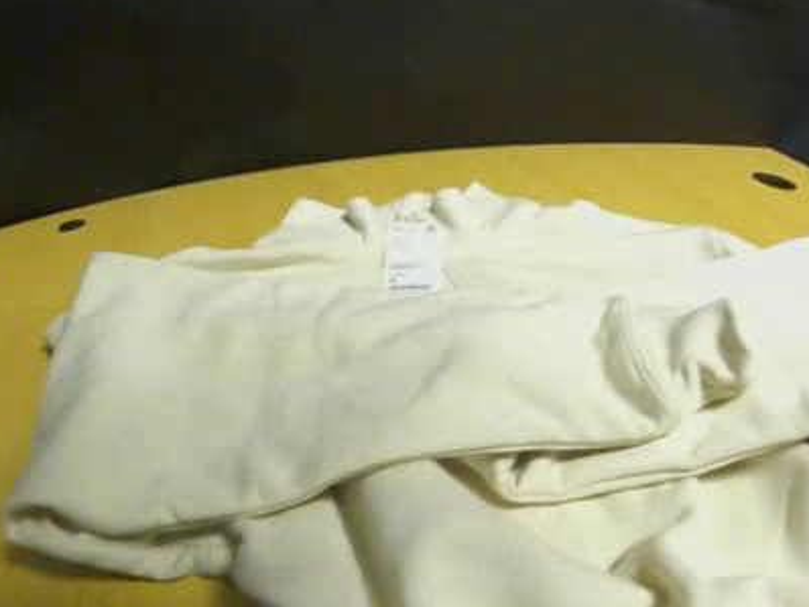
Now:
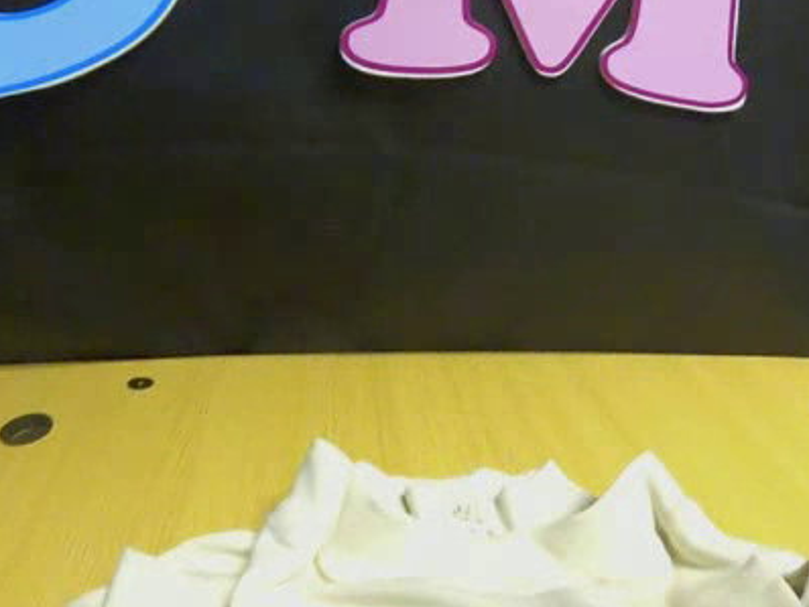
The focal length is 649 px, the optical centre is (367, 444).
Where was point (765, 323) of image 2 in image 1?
[687, 115]
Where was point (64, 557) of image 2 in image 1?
[23, 360]
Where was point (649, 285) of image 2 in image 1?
[567, 76]
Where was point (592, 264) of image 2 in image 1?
[509, 57]
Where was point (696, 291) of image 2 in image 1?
[613, 81]
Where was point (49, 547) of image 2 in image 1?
[8, 356]
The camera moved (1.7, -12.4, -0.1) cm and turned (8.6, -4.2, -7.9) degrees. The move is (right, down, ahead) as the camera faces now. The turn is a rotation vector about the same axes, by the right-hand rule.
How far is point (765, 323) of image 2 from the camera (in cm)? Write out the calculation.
In image 1: (687, 115)
Lens distortion: too large to triangulate
Depth ≈ 59.4 cm
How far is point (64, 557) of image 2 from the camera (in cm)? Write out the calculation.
In image 1: (23, 360)
Lens distortion: too large to triangulate
Depth ≈ 41.9 cm
